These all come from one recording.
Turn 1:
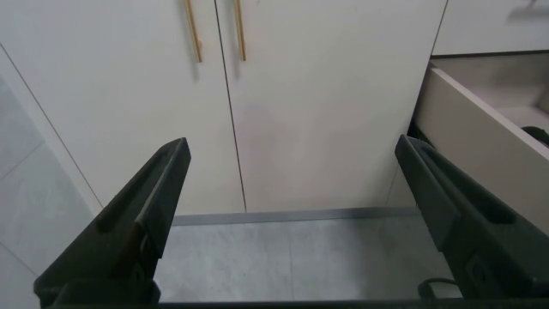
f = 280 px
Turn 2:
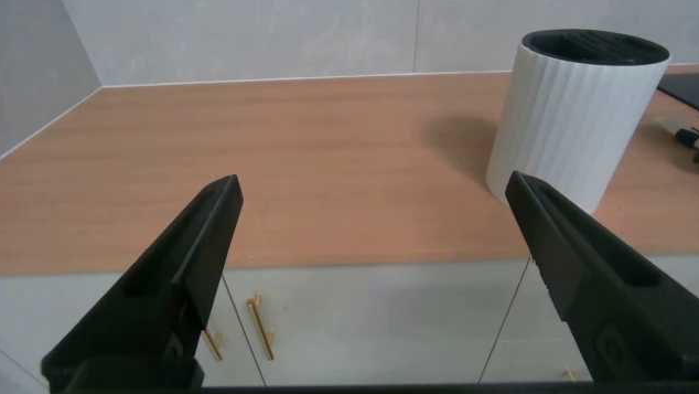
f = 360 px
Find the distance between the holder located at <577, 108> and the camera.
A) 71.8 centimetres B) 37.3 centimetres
B
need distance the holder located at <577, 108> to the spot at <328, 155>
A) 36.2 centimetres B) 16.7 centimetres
A
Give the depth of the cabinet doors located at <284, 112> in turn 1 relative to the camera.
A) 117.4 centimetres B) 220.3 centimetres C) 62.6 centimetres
C
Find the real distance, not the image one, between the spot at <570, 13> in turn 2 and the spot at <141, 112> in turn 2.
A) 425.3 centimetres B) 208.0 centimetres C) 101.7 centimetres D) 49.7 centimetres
C
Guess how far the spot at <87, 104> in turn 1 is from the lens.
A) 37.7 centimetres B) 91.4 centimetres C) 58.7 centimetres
C
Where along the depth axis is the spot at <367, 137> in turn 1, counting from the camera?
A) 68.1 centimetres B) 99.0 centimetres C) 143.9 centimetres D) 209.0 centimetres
A
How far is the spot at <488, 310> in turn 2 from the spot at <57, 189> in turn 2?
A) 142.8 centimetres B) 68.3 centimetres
B
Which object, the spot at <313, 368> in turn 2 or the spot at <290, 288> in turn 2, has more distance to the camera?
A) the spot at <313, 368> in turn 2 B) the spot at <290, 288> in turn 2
A
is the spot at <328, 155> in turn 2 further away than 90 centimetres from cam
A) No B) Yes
A
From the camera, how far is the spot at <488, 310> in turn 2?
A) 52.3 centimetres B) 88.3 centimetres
A
